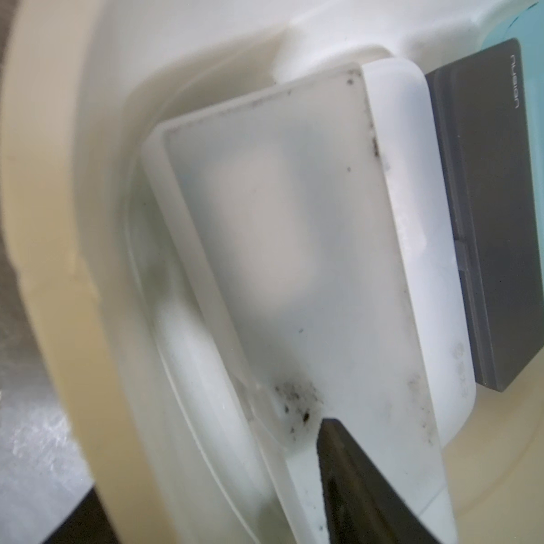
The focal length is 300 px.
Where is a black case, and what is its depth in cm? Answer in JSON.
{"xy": [477, 87], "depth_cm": 16.3}
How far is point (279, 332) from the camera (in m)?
0.09
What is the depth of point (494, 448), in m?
0.20
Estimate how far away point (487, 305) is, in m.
0.18
